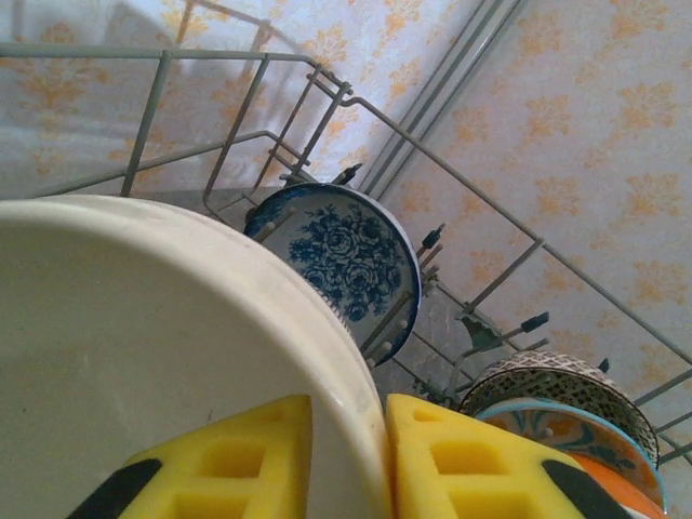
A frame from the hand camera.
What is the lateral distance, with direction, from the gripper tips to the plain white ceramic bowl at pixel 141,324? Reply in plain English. To be in line with the plain white ceramic bowl at pixel 141,324, the fingertips should slide 2.2 in left.
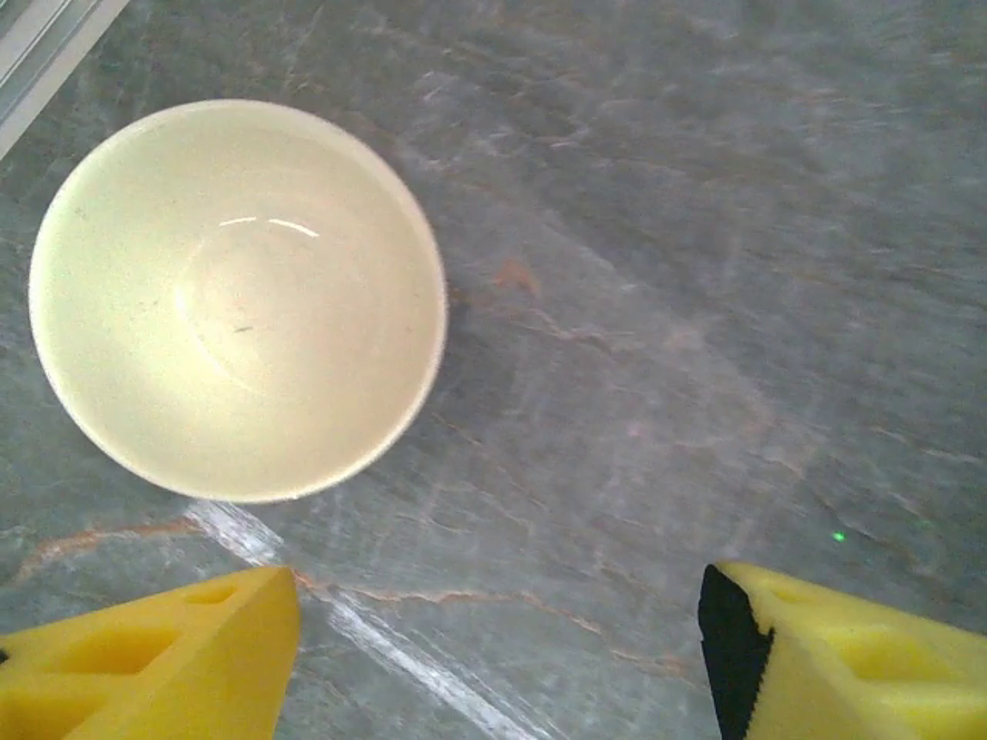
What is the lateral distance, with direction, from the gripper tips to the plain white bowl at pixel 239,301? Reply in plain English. To be in line with the plain white bowl at pixel 239,301, the fingertips should slide 3.6 in left.
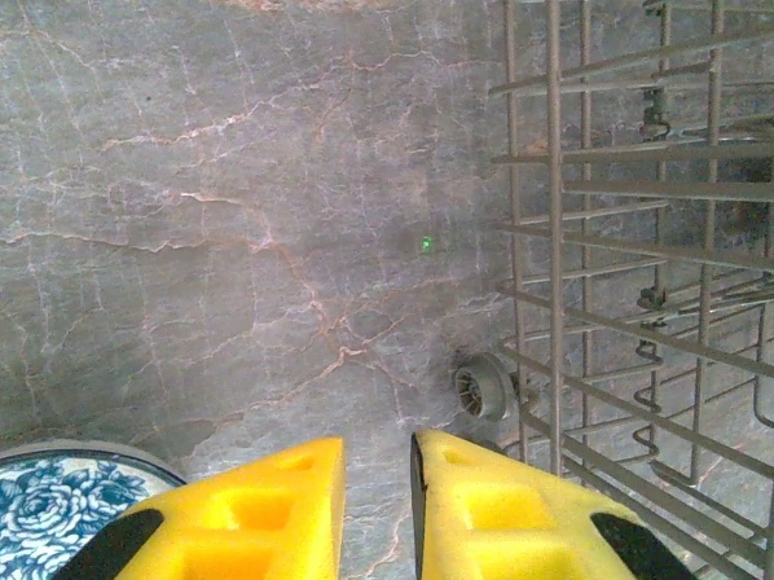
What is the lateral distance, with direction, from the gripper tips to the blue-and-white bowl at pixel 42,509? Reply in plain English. To be in line with the blue-and-white bowl at pixel 42,509, the fingertips should slide 5.1 in left.
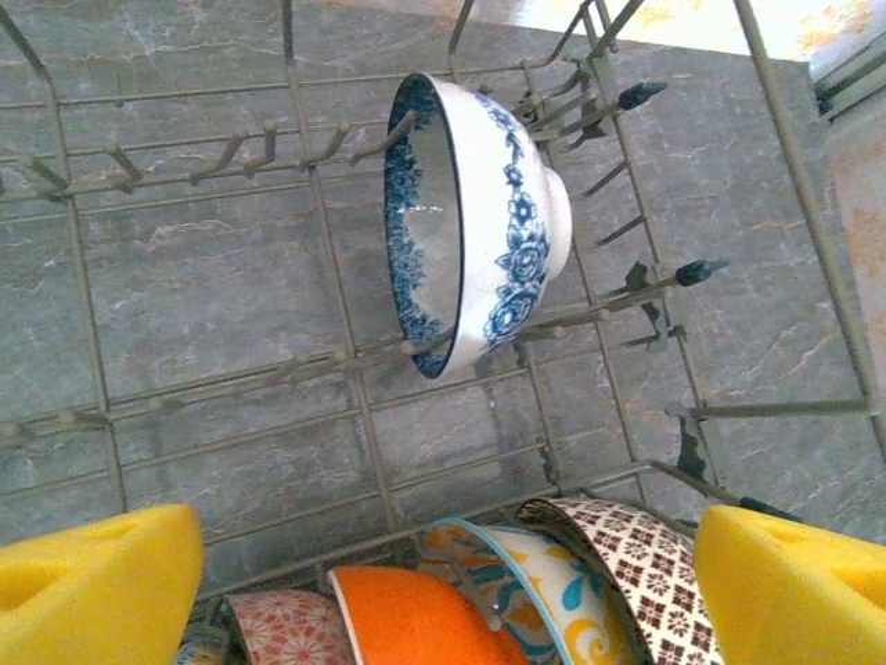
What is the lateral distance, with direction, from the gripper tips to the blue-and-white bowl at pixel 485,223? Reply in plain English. To be in line with the blue-and-white bowl at pixel 485,223, the fingertips should slide 0.4 in right.
